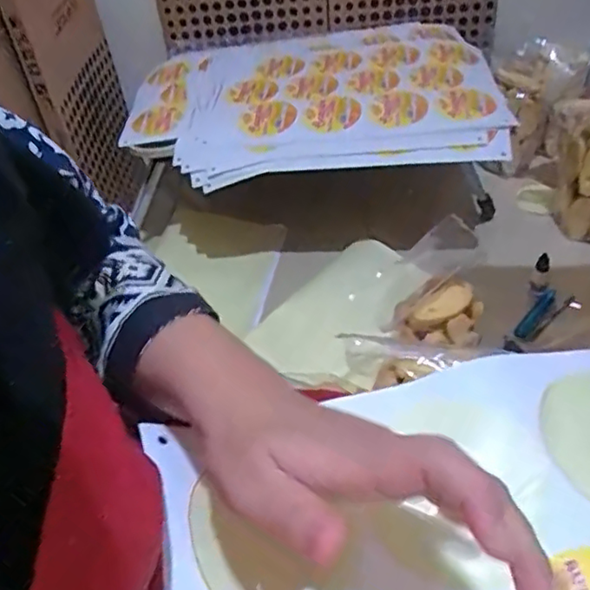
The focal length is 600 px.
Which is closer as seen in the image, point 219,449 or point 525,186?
point 219,449

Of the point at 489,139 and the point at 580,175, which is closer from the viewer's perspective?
the point at 489,139

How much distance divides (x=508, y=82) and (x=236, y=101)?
557 mm

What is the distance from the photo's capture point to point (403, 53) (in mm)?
1096

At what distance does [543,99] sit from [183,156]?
690 millimetres

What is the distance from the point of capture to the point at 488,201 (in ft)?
3.66

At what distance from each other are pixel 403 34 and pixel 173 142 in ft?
1.66

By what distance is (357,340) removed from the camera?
26.80 inches

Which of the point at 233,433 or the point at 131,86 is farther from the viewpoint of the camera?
the point at 131,86

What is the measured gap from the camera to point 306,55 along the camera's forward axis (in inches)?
45.27

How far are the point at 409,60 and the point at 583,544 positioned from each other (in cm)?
94.8

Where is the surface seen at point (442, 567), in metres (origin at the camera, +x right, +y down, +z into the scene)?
(0.075, 0.139, 0.305)

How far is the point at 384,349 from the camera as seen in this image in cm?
66.1

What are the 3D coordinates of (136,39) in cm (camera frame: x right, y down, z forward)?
(-31.1, -50.2, 117.4)

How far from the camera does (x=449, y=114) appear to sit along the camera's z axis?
2.948ft

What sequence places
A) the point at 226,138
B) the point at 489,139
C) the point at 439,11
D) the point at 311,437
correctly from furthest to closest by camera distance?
the point at 439,11
the point at 226,138
the point at 489,139
the point at 311,437

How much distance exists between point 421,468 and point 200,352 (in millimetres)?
134

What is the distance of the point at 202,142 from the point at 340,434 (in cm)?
79.0

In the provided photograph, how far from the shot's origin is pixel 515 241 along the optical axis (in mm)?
1082

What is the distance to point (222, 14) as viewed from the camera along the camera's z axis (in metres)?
1.22

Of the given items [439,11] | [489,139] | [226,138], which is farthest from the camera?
[439,11]

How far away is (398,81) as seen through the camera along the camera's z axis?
1014mm

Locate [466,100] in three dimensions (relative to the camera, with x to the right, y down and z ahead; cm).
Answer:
(26.7, -30.4, 93.2)
